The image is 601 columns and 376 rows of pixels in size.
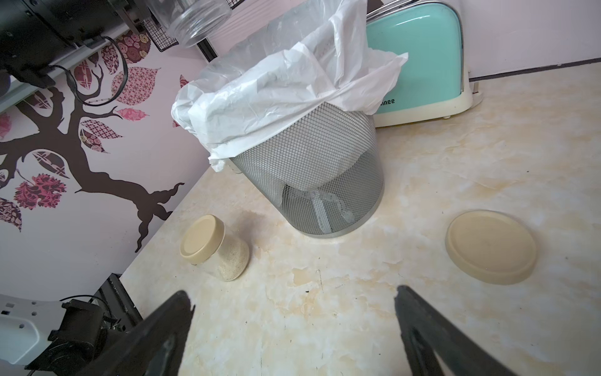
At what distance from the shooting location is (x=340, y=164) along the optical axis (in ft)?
0.919

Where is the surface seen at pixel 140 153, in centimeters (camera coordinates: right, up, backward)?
(-49.6, 8.4, -68.6)

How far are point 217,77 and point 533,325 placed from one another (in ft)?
1.583

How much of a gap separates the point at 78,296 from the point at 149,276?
9.87 inches

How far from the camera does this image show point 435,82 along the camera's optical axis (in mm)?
375

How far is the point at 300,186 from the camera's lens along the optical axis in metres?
0.291

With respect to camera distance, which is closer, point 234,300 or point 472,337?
point 472,337

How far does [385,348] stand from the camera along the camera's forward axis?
0.845 ft

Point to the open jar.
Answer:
(194, 19)

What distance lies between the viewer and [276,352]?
1.014 ft

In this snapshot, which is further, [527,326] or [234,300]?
[234,300]

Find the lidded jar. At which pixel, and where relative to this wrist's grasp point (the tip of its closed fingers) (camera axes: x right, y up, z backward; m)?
(213, 252), offset (-0.138, -0.065, -0.268)

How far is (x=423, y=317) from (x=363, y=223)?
11.96 inches

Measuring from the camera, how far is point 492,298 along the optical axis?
24.2 centimetres

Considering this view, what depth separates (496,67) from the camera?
0.472 metres

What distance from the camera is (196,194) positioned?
0.721 meters

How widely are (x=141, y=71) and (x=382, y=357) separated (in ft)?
2.894

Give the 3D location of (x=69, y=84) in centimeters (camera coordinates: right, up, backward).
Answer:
(-58.7, 23.5, -55.0)

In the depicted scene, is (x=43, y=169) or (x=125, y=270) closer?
(x=43, y=169)
